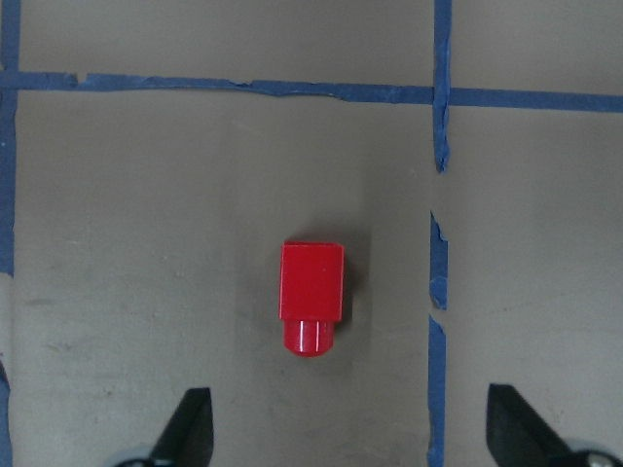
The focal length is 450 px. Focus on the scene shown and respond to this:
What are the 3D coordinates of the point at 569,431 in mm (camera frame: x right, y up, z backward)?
(149, -114, -260)

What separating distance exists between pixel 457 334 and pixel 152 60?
0.744ft

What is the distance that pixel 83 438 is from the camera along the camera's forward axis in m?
0.25

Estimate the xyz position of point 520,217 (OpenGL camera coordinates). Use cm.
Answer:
(11.8, 1.0, -25.6)

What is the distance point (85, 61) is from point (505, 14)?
0.766 feet

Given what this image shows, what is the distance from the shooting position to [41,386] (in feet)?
0.81

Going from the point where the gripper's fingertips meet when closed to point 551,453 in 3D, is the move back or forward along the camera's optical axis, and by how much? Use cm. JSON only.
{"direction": "back", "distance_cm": 5.1}

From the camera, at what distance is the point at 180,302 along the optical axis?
0.815ft

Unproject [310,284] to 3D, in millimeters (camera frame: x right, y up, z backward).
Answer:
(-1, -24, -219)

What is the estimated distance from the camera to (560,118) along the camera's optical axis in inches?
10.07

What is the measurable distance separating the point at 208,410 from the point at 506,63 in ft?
0.77

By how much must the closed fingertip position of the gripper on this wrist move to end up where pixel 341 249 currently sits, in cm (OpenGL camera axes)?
(0.2, 5.1, -6.0)

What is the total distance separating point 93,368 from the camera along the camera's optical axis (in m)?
0.25

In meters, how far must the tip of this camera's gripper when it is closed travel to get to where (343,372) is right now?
0.10

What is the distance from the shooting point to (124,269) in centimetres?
24.7

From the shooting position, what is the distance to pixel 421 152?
0.829 ft

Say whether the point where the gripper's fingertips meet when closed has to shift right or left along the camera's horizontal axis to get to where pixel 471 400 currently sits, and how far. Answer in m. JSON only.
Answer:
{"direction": "right", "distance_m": 0.078}

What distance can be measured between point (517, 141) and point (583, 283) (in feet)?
0.30

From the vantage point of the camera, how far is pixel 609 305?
259 millimetres

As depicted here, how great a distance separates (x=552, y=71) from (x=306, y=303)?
190mm

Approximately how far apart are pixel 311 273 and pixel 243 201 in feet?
0.20

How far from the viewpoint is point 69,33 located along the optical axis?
0.24m
